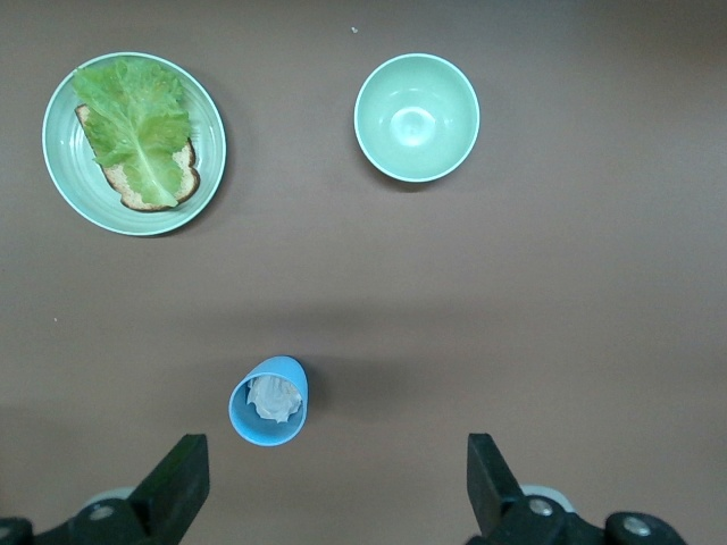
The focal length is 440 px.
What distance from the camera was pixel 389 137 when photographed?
50.8 centimetres

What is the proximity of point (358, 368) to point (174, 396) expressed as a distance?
233 mm

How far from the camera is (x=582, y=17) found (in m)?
0.519

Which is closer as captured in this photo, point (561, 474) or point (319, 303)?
point (319, 303)

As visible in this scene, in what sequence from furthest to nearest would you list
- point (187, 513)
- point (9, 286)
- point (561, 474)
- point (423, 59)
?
point (561, 474) → point (9, 286) → point (423, 59) → point (187, 513)

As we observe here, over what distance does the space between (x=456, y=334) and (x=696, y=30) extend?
0.467 m

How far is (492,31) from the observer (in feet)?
1.692

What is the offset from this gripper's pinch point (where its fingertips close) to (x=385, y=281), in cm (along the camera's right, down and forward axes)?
(3.3, -5.8, 37.8)

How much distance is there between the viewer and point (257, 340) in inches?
21.43

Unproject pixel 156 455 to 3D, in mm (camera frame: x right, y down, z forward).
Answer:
(-268, 227, 555)

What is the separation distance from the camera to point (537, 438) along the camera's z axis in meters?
0.576

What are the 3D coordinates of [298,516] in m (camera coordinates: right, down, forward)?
(-0.090, 0.313, 0.574)

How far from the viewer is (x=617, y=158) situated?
21.23 inches

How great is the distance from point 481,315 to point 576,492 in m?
0.281

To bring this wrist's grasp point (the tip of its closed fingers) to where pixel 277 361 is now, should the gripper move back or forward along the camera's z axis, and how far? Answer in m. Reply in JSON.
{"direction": "forward", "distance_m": 0.352}

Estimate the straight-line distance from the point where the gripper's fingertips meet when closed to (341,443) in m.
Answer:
0.429

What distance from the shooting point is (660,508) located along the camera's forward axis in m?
0.597

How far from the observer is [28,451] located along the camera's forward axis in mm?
547

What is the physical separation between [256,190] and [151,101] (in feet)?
0.470

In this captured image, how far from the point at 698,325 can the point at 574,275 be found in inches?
7.19

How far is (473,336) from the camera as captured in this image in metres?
0.556

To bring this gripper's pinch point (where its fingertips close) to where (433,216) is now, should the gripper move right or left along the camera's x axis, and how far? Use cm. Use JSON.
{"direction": "right", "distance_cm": 9.1}

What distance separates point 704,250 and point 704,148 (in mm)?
128

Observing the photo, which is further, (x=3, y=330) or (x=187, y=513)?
(x=3, y=330)

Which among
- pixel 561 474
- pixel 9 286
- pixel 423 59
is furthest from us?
pixel 561 474

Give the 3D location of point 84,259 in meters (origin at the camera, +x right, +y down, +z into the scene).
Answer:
(-0.338, -0.022, 0.523)

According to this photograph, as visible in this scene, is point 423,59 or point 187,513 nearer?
point 187,513
